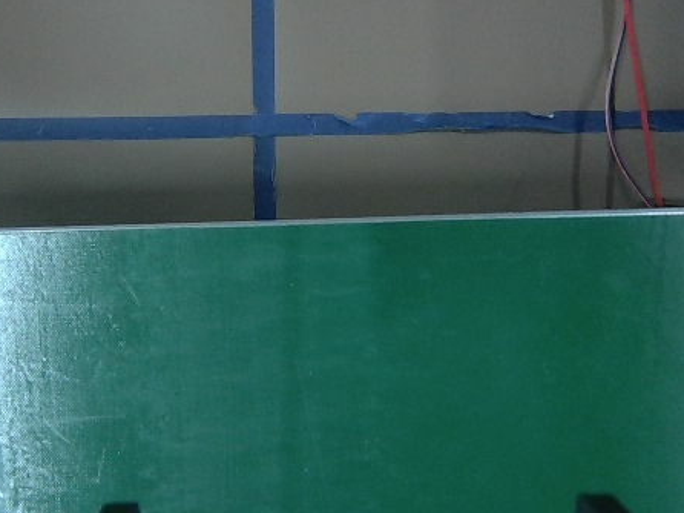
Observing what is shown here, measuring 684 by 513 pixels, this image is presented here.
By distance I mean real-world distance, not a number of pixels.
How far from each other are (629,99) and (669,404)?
140mm

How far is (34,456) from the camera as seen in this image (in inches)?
10.09

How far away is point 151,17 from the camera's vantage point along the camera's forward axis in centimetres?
31.0

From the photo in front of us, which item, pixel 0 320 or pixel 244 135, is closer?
pixel 0 320

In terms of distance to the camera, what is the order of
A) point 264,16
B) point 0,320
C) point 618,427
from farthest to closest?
1. point 264,16
2. point 618,427
3. point 0,320

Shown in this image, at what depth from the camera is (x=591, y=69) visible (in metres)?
0.330

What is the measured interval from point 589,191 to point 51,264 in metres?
0.236

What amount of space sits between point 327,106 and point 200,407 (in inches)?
5.69

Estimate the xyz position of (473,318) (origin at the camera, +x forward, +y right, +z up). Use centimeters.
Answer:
(26.6, 4.8, -2.3)

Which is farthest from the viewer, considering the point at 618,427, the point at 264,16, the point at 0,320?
the point at 264,16

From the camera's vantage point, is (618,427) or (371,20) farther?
(371,20)

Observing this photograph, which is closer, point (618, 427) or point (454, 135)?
point (618, 427)

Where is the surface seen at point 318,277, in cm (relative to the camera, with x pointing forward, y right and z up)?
(25.9, -0.9, -0.8)

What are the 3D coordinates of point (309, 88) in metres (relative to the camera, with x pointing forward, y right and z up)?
(0.319, -0.015, 0.075)

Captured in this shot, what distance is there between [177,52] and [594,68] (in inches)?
7.40

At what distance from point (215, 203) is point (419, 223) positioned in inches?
4.16

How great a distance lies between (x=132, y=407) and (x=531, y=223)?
0.160m

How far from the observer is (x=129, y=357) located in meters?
0.256

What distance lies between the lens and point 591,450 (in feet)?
0.898

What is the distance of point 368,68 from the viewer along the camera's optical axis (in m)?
0.321

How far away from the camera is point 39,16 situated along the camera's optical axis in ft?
1.003

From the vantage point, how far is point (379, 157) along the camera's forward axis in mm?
325

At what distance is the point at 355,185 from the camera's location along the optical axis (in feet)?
1.068
